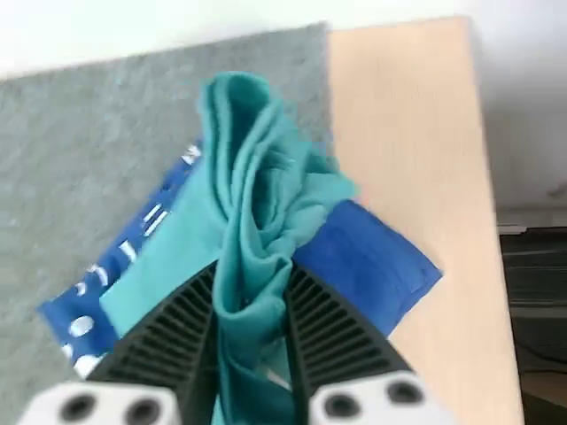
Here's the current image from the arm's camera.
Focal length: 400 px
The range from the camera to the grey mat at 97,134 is thirty centimetres.
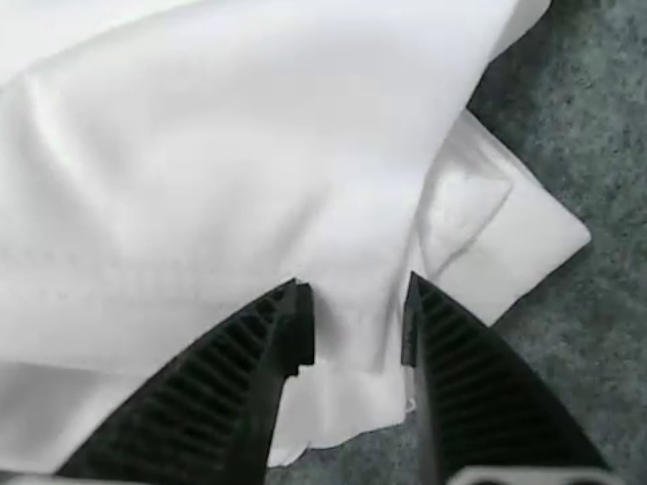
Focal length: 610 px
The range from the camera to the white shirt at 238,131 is fourteen centimetres.
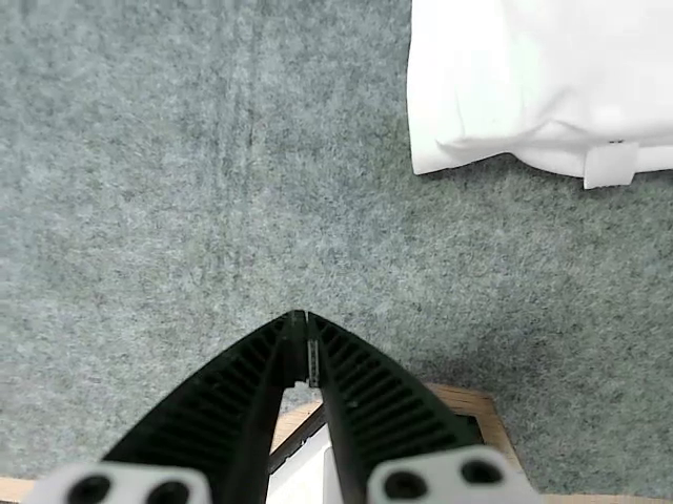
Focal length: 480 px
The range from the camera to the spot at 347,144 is seventeen centimetres.
